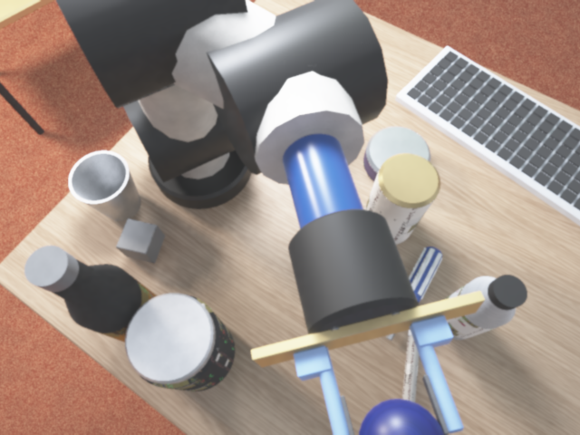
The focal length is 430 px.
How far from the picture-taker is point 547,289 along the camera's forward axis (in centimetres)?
52.6

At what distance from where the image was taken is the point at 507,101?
0.618 metres

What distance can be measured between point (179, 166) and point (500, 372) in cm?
43.2

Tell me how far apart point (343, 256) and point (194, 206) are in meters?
0.363

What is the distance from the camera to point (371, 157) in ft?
1.841

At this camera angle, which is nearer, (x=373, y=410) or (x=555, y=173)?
(x=373, y=410)

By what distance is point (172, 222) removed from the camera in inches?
22.18

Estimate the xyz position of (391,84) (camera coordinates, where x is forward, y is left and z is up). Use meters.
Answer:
(0.652, -0.155, 0.202)

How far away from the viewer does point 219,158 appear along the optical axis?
53.4 centimetres

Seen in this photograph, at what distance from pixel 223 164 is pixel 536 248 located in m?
0.415

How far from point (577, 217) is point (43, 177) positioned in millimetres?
1629

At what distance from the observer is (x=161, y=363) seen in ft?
1.188

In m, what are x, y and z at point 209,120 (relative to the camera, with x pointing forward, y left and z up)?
(0.446, 0.084, 0.102)

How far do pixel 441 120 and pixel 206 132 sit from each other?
34.3cm

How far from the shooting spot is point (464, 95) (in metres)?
0.623

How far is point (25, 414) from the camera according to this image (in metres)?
1.246

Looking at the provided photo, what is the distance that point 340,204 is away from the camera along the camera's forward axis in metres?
0.261

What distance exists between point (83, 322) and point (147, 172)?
0.275m

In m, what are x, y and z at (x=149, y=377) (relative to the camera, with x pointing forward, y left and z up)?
(0.358, 0.118, -0.134)
